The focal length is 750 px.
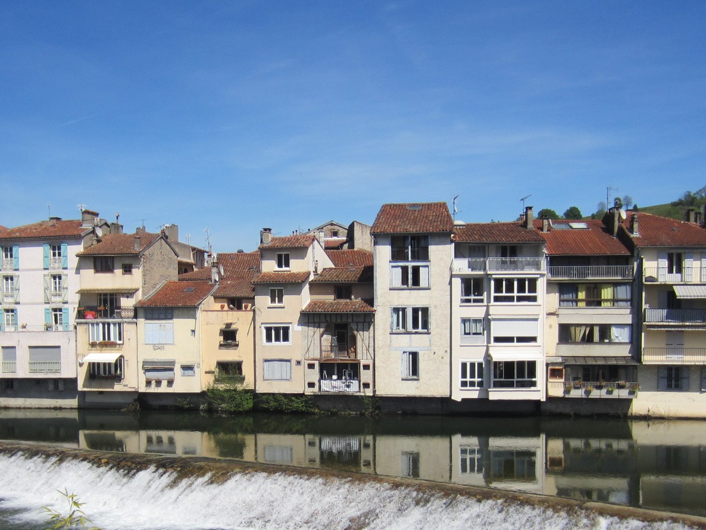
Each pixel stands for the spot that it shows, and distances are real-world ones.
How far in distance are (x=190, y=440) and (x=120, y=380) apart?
37.1ft

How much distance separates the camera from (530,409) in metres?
43.3

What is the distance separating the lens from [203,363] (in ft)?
154

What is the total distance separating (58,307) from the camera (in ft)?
163

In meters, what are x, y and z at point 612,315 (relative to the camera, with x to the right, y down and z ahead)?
(14.71, 3.00, 43.94)

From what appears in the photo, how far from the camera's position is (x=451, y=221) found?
4411 cm

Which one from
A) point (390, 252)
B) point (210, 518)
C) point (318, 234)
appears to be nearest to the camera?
point (210, 518)

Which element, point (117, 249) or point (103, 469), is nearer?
point (103, 469)

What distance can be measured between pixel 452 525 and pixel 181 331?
28.4m

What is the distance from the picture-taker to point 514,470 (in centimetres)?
3169

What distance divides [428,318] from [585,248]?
33.4 feet

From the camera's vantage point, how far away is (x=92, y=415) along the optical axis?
4677 cm

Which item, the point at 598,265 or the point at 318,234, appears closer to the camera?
the point at 598,265

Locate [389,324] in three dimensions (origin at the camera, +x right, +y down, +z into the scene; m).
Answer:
(2.08, 3.53, 43.80)

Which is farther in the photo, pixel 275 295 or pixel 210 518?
pixel 275 295

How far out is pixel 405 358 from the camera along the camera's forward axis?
143 ft

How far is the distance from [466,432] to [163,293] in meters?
21.8

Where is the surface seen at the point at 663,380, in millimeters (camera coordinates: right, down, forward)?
(17278, 6556, 42920)

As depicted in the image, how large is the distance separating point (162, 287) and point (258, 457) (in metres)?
19.0

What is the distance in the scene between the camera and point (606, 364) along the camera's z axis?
1695 inches

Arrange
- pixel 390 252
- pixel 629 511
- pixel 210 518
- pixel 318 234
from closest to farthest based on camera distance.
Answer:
pixel 629 511, pixel 210 518, pixel 390 252, pixel 318 234

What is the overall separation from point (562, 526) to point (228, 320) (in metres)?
29.3

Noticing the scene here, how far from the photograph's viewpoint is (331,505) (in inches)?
988
